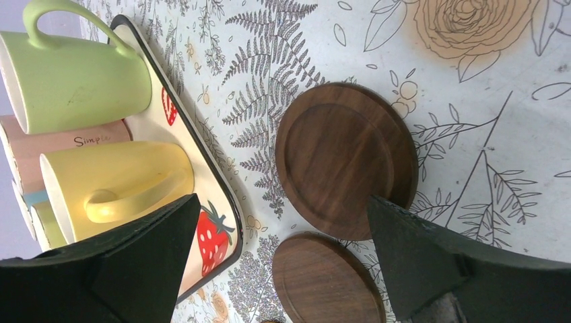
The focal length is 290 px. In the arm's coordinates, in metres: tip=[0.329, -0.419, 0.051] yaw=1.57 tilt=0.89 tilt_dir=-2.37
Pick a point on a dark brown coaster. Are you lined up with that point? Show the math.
Dark brown coaster: at (345, 154)
Going straight down, the gripper lands at: (318, 184)
Offset right in the picture ≈ 0.017 m
Offset up in the picture ≈ 0.021 m
Picture right, in the arm's axes = (cos(yaw), sin(yaw)) = (cos(1.57), sin(1.57)) = (0.001, 1.000)
Picture up, in the arm's axes = (-sin(yaw), cos(yaw)) = (-1.000, 0.001)
Move = offset right · picture right + offset up · picture up = 0.017 · (0.001, 1.000) + 0.021 · (-1.000, 0.001) = (-0.021, 0.017) m
Target = tip + move = (0.329, -0.419) + (-0.021, 0.017) = (0.308, -0.402) m
Distance to move = √((-0.021)² + 0.017²) = 0.027 m
Lined up (within 0.02 m)? 0.027 ≥ 0.02, so no
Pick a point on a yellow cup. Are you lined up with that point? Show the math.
Yellow cup: at (112, 181)
Going straight down, the gripper lands at: (318, 184)
Offset right in the picture ≈ -0.142 m
Offset up in the picture ≈ -0.013 m
Picture right, in the arm's axes = (cos(yaw), sin(yaw)) = (cos(1.57), sin(1.57)) = (0.001, 1.000)
Picture up, in the arm's axes = (-sin(yaw), cos(yaw)) = (-1.000, 0.001)
Move = offset right · picture right + offset up · picture up = -0.142 · (0.001, 1.000) + (-0.013) · (-1.000, 0.001) = (0.013, -0.142) m
Target = tip + move = (0.329, -0.419) + (0.013, -0.142) = (0.342, -0.561) m
Distance to move = √(0.013² + (-0.142)²) = 0.143 m
Lined up (within 0.02 m)? 0.143 ≥ 0.02, so no
